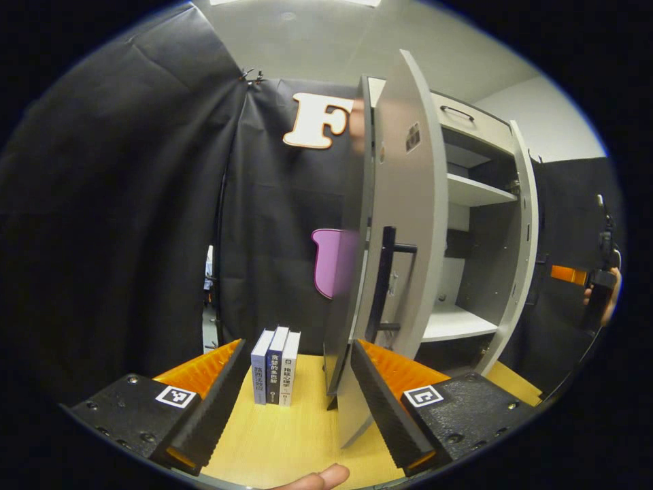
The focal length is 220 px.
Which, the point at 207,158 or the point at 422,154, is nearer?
the point at 422,154

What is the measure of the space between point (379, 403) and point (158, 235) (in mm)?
582

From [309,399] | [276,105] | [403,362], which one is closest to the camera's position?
[403,362]

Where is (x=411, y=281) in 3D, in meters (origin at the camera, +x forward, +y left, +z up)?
(0.206, -0.087, -0.041)

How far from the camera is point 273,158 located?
2.391 feet

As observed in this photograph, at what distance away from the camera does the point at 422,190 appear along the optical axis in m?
0.20

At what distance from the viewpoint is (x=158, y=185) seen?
38.7 cm

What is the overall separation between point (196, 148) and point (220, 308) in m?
0.62

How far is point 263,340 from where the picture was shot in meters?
0.50

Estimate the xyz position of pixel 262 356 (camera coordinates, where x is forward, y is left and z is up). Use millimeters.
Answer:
(440, 146, -303)

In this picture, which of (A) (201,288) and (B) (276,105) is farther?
(B) (276,105)

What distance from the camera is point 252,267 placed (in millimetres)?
745

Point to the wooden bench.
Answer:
(288, 435)

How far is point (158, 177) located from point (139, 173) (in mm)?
61

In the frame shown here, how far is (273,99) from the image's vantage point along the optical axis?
700 millimetres

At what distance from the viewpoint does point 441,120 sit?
0.43m

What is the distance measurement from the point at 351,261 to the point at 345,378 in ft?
0.99

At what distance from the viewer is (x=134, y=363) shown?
1.118 ft
